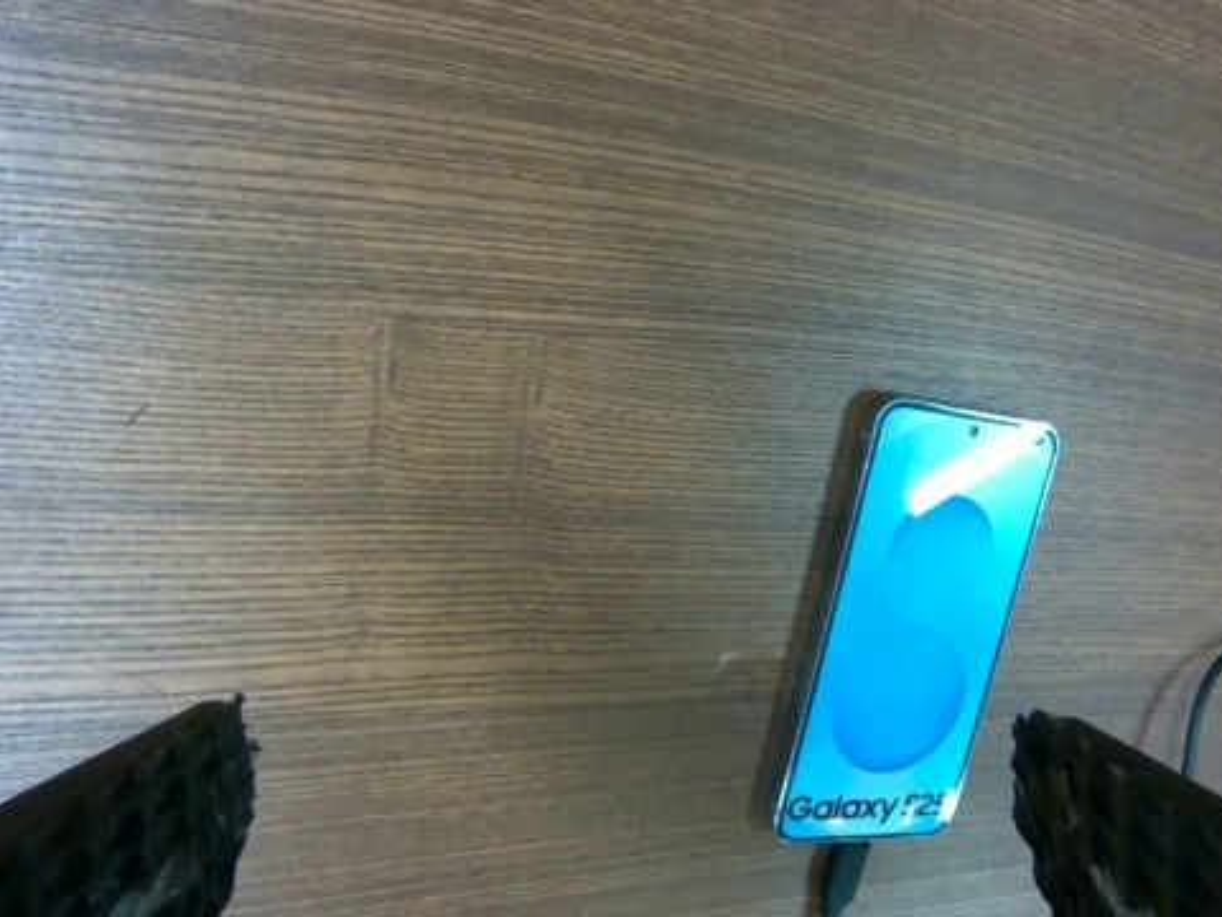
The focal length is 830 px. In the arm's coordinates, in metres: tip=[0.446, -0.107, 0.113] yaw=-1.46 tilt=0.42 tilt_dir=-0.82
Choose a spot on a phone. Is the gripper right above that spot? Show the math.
Phone: at (958, 462)
Going straight down, the gripper lands at: (480, 494)
Gap right in the image ~ 0.143 m
Gap up in the image ~ 0.001 m
Image right, in the arm's axes = (cos(yaw), sin(yaw)) = (cos(-1.46), sin(-1.46)) = (0.111, -0.994)
Image up, in the arm's axes = (-sin(yaw), cos(yaw)) = (0.994, 0.111)
Move = gap right * image right + gap up * image up = 0.143 * (0.111, -0.994) + 0.001 * (0.994, 0.111) = (0.017, -0.142) m
Target = tip + move = (0.446, -0.107) + (0.017, -0.142) = (0.463, -0.249) m
Length of the move = sqrt(0.017**2 + (-0.142)**2) = 0.143 m
Lined up (within 0.02 m)? 0.143 >= 0.02, so no
